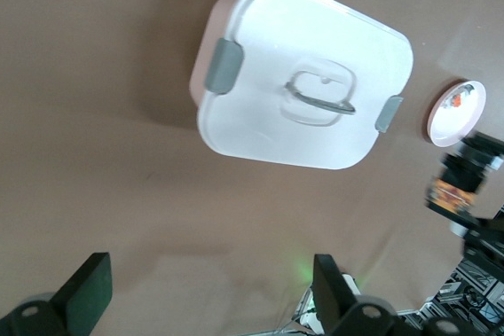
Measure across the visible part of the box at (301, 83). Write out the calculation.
Actual size ≈ 33.2 cm
Edge pixels: (200, 48), (393, 115)
Size in pixels = √((393 - 200)² + (115 - 48)²) = 204 px
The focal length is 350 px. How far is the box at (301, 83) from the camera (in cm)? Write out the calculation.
Depth = focal length × actual size / size in pixels = 350 × 33.2 / 204 = 57.0 cm
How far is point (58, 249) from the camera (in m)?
0.62
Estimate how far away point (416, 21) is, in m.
0.70
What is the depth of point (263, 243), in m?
0.84
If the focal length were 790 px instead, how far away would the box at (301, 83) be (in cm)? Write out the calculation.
Depth = focal length × actual size / size in pixels = 790 × 33.2 / 204 = 128.6 cm
